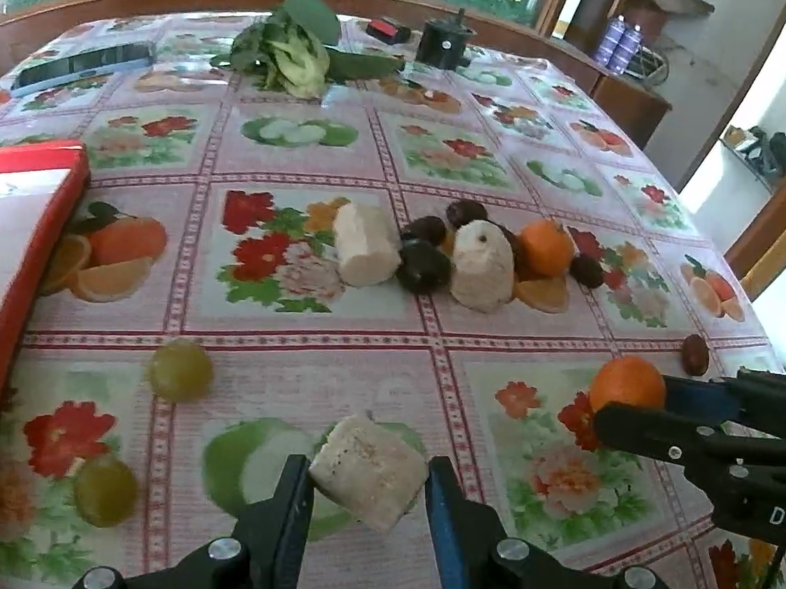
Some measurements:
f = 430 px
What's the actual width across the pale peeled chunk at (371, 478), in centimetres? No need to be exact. about 3 cm
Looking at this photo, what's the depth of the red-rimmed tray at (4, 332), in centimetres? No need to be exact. about 13 cm
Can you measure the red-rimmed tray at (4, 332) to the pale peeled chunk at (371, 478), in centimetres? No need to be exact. about 15 cm
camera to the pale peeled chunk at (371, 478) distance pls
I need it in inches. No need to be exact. about 4 in
